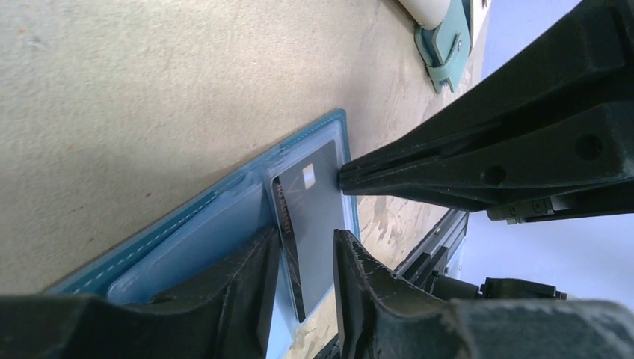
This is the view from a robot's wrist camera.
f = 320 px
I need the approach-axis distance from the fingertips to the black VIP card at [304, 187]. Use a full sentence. To be level with the black VIP card, the gripper must still advance 24 mm.
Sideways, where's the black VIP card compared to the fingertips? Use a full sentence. In the left-right direction, the black VIP card is displaced from the claw by 1 mm left.
